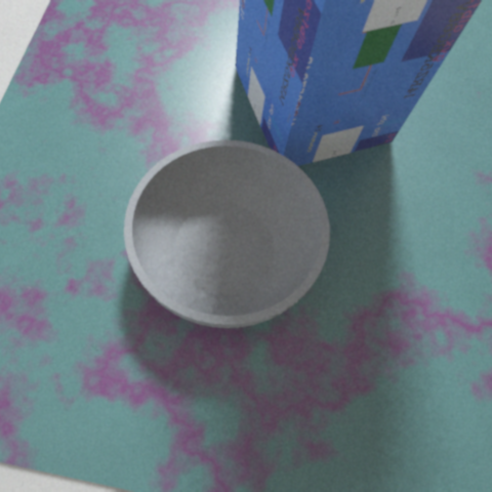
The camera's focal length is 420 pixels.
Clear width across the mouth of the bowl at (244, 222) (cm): 12 cm
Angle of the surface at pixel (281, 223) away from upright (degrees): 55 deg
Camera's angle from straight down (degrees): 24 deg
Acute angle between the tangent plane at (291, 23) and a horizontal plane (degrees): 90 deg
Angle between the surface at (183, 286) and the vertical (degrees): 57 deg
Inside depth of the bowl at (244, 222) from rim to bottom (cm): 4 cm
